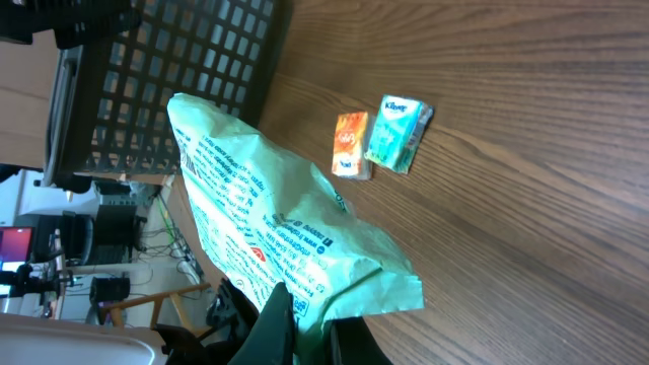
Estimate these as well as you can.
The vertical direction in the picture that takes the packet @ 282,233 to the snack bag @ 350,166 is up.
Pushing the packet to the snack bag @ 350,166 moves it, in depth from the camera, farther
